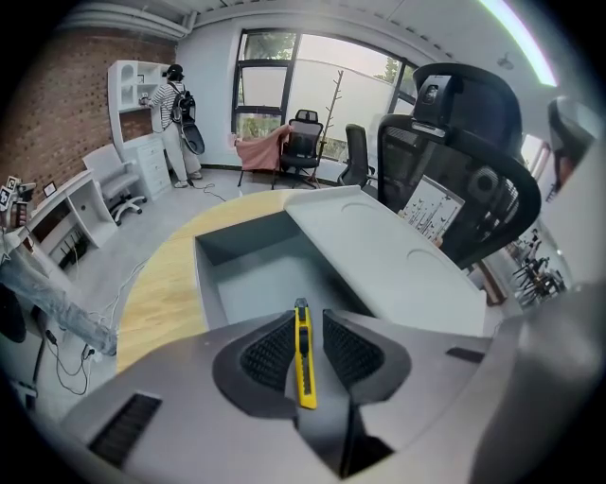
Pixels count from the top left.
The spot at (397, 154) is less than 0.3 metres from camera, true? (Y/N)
N
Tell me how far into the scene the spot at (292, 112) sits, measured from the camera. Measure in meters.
1.93
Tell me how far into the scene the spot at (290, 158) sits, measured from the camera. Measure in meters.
1.78
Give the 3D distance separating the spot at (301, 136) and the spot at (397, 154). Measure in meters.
2.09
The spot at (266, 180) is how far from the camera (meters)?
2.18
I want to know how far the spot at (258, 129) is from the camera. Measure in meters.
2.17
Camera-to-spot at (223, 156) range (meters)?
2.26
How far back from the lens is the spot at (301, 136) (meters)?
1.93
